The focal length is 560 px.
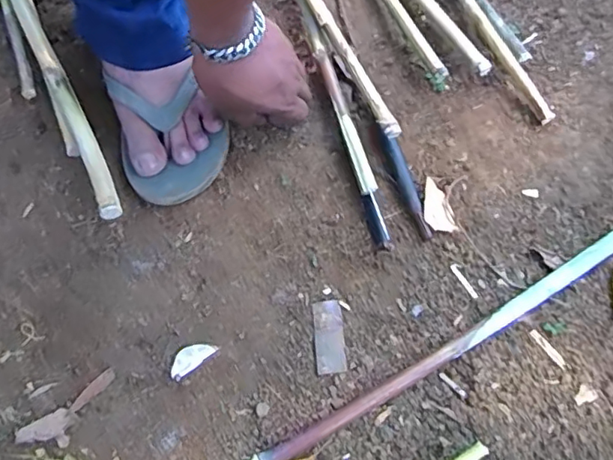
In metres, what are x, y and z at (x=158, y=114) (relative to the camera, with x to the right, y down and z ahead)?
(-0.138, -0.108, 0.528)

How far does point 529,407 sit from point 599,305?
0.12 meters

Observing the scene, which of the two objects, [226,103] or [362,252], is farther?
[362,252]

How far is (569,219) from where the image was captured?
1.809 ft

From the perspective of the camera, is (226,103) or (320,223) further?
(320,223)

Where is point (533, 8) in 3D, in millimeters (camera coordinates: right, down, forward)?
(255, -249, 634)

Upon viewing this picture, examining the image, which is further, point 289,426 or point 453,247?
point 453,247

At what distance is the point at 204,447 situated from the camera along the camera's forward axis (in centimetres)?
48.9

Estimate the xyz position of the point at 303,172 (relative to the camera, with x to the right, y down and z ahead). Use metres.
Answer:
(-0.003, -0.057, 0.560)

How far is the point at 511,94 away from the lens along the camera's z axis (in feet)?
1.96

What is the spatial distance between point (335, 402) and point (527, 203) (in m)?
0.27

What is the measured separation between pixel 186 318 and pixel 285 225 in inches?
4.99

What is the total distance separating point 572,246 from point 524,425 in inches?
7.00

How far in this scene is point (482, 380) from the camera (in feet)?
1.65

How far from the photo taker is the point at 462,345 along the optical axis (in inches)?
19.72

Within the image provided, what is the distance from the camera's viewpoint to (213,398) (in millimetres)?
499

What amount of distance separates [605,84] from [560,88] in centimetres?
4.3

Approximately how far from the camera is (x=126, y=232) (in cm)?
54.3

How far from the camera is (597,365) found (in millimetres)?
513

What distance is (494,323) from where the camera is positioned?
1.686 feet

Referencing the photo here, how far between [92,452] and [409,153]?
40.8 centimetres
